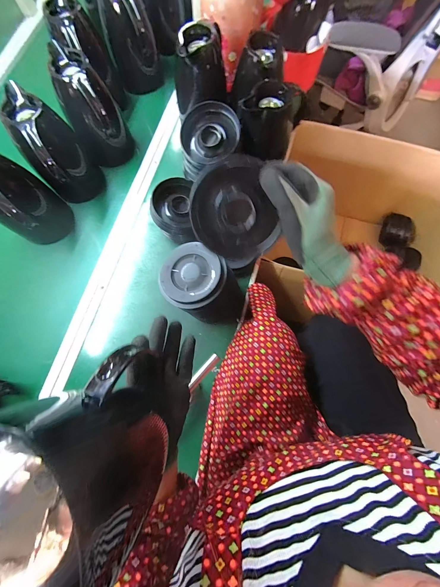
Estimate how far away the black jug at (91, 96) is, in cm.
55.2
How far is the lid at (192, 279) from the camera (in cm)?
40.4
